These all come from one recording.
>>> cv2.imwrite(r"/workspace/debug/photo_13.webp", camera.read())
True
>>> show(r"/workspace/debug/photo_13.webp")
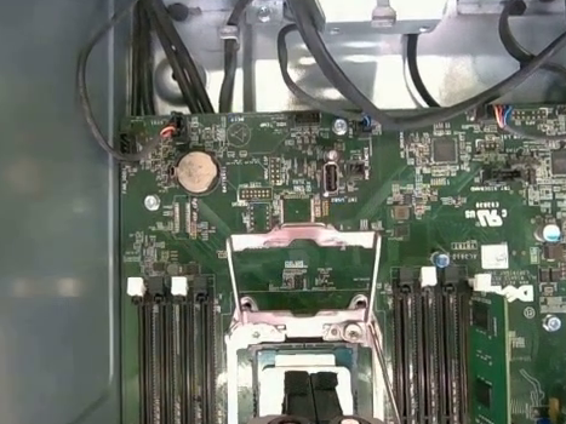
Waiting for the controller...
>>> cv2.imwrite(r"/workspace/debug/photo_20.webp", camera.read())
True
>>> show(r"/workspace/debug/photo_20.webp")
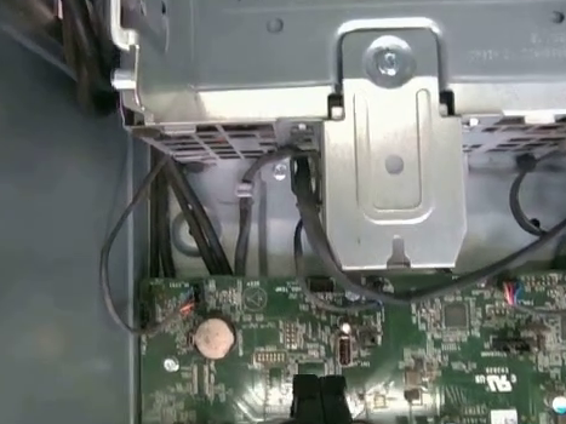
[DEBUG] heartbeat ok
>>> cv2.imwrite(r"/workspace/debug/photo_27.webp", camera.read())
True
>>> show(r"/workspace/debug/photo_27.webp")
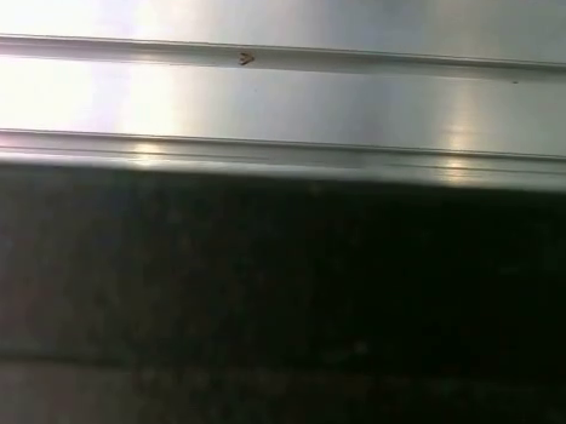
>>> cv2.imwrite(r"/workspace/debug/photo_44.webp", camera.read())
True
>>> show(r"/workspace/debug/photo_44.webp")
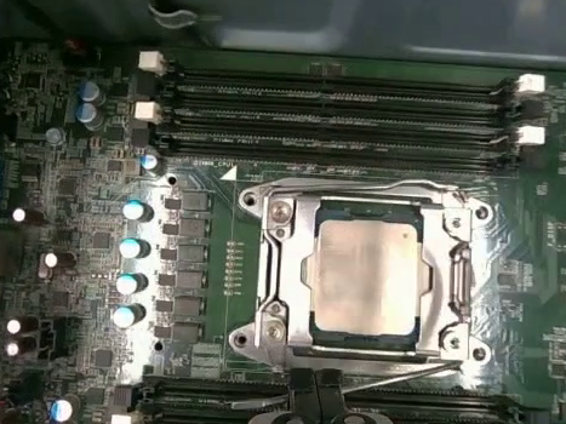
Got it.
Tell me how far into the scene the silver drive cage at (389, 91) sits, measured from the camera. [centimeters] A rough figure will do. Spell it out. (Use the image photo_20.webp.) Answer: seventeen centimetres
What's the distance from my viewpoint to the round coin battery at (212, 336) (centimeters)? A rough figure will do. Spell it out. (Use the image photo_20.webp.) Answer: twenty-four centimetres
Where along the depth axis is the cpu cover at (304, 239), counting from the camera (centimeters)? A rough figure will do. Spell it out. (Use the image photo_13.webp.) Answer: twenty-three centimetres
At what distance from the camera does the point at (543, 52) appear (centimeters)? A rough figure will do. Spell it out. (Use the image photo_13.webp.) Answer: twenty-two centimetres
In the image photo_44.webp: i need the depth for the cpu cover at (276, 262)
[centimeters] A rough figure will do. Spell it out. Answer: nineteen centimetres
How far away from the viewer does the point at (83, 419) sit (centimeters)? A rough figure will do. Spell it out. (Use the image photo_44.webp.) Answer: nineteen centimetres
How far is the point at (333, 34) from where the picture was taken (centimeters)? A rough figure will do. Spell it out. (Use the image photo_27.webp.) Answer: twenty centimetres
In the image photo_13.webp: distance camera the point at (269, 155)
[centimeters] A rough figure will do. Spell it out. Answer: twenty-four centimetres
